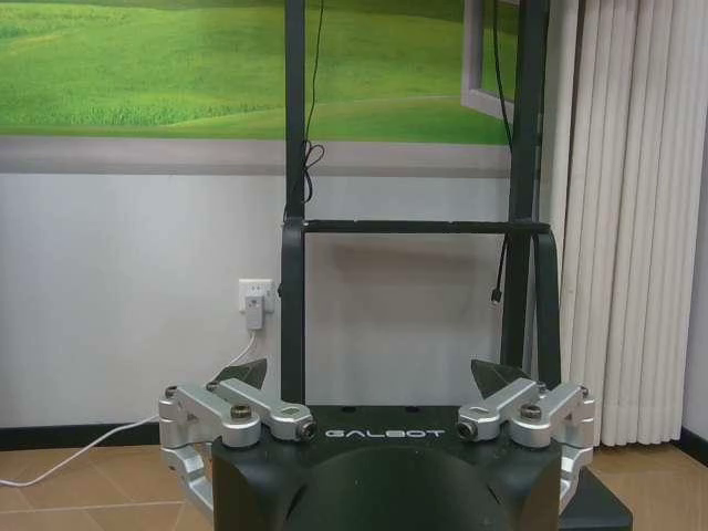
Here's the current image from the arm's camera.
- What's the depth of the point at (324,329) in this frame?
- 110.8 cm
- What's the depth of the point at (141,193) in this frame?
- 101.5 cm
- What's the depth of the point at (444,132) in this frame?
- 106.7 cm
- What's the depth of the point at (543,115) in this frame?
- 104.7 cm
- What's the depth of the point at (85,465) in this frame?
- 100.8 cm
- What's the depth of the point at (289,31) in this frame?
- 88.6 cm
